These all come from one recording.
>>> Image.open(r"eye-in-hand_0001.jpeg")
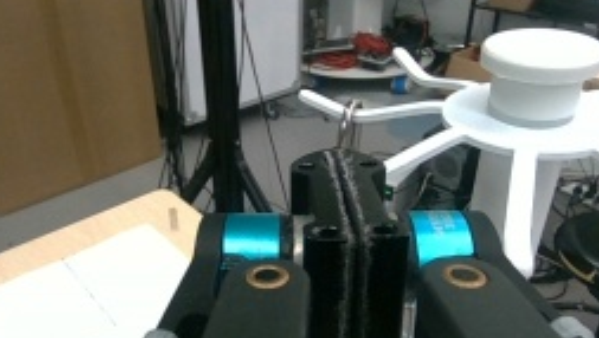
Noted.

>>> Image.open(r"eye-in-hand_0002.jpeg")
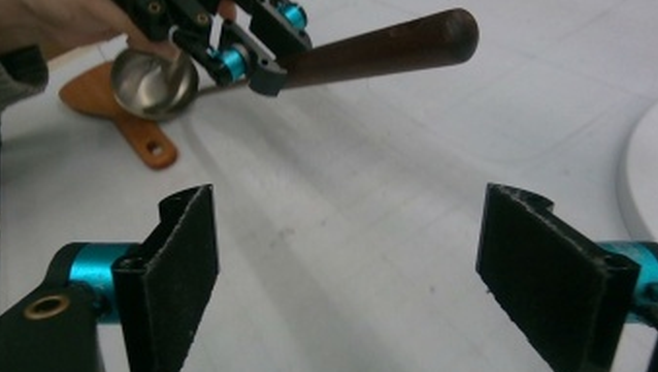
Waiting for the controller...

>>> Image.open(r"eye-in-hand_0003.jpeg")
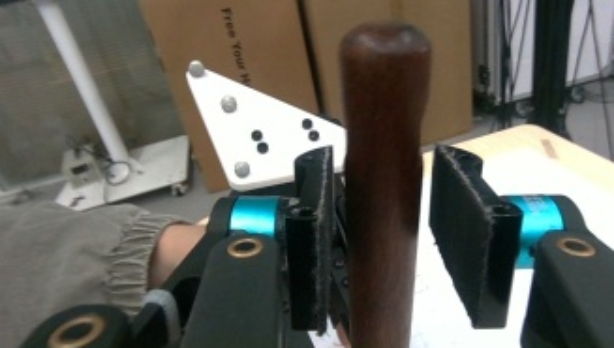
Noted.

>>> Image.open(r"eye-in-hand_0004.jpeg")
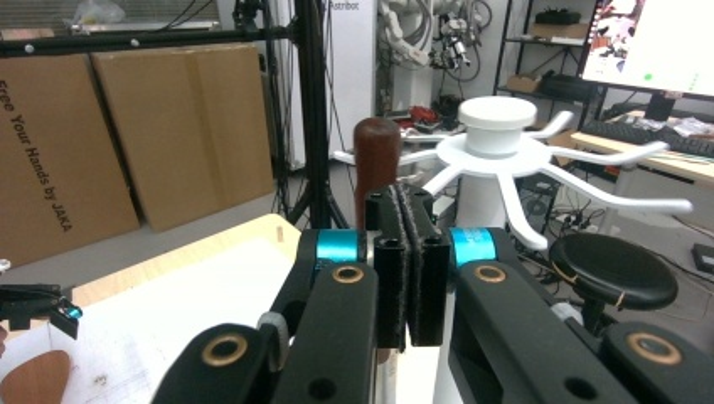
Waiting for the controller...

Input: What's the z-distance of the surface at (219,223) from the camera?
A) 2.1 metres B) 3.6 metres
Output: A
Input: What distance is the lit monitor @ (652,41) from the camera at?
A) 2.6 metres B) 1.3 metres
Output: B
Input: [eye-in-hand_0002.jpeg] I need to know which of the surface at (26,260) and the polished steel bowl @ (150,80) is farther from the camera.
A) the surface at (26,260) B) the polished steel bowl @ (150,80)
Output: B
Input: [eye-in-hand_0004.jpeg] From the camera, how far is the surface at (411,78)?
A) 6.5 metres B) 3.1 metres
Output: B
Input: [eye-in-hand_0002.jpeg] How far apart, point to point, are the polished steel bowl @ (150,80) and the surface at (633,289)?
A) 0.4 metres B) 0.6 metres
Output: A
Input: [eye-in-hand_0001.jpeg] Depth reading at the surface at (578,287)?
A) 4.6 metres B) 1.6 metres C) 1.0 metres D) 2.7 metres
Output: B
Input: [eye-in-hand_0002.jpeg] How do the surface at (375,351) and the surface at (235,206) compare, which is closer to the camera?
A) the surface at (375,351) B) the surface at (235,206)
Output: A
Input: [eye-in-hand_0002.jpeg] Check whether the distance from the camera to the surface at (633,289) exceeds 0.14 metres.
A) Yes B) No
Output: B
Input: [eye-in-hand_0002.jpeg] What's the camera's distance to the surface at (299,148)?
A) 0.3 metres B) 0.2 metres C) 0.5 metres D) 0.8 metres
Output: A
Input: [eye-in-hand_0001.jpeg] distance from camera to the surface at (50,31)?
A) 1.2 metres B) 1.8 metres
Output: B
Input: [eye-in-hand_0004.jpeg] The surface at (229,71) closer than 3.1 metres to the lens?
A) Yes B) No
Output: A
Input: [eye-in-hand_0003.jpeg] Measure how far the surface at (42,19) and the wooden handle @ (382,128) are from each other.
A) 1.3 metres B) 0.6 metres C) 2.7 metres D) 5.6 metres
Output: C
